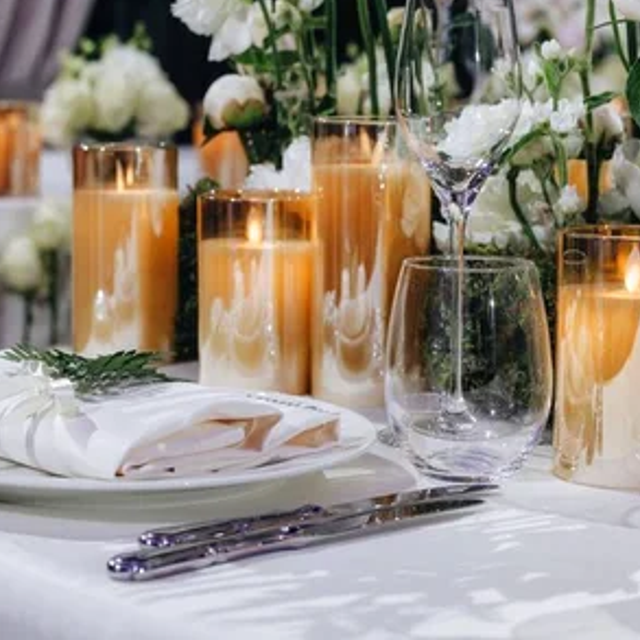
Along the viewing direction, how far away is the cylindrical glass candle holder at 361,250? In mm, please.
around 1627 millimetres

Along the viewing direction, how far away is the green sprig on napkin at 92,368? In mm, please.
around 1446 millimetres

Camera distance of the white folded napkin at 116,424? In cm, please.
around 137 centimetres

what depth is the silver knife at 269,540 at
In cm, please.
around 129 centimetres

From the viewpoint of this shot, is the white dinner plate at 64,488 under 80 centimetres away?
nope

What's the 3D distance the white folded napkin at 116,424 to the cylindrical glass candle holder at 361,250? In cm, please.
around 30 centimetres

